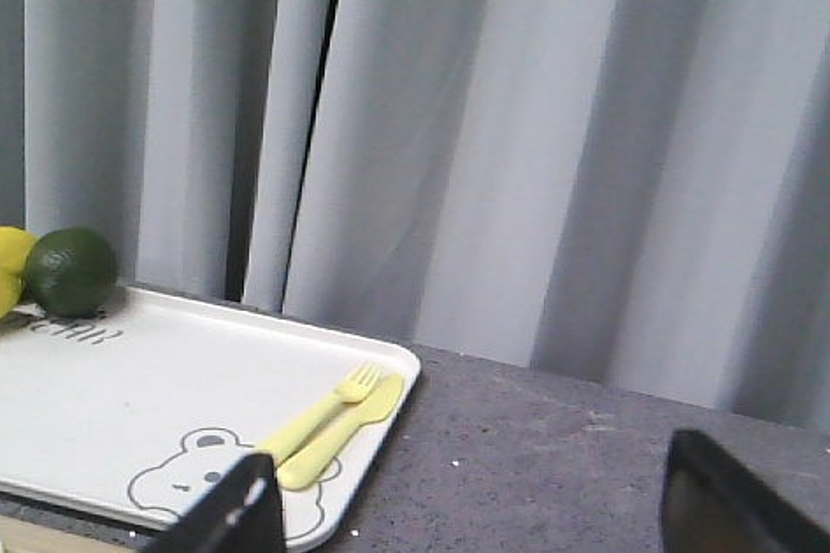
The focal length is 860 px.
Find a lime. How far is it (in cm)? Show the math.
Location: (72, 262)
Opposite edges: (38, 303), (104, 237)
Size in pixels = √((104 − 38)² + (303 − 237)²) = 93 px
Actual size ≈ 6.8 cm
Distance = focal length × actual size / size in pixels = 860 × 6.8 / 93 = 62.9 cm
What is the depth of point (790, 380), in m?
0.726
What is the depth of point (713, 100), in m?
0.663
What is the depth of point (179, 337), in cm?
67.6
